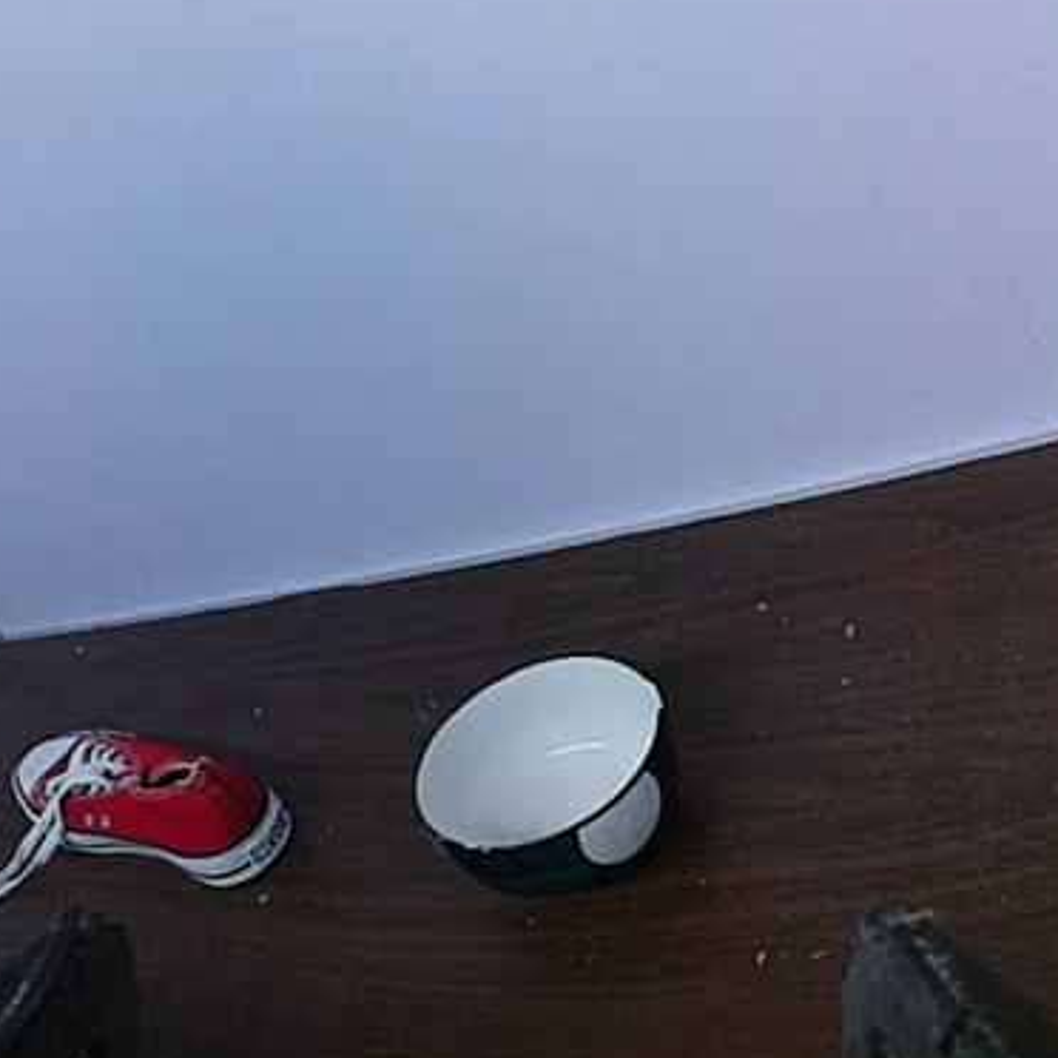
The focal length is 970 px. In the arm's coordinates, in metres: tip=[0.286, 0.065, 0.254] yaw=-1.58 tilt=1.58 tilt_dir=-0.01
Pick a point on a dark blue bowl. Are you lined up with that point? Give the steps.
Dark blue bowl: pixel (547, 777)
Going straight down, the gripper lands: below the image
Offset right in the image ~ -0.058 m
Offset up in the image ~ 0.267 m
Image right, in the arm's axes = (cos(yaw), sin(yaw)) = (cos(-1.58), sin(-1.58)) = (-0.009, -1.000)
Image up, in the arm's axes = (-sin(yaw), cos(yaw)) = (1.000, -0.009)
Move = offset right * image right + offset up * image up = -0.058 * (-0.009, -1.000) + 0.267 * (1.000, -0.009) = (0.268, 0.056) m
Target = tip + move = (0.286, 0.065) + (0.268, 0.056) = (0.554, 0.121) m
Length of the move = sqrt(0.268**2 + 0.056**2) = 0.274 m
Lined up (within 0.02 m)? 0.274 >= 0.02, so no
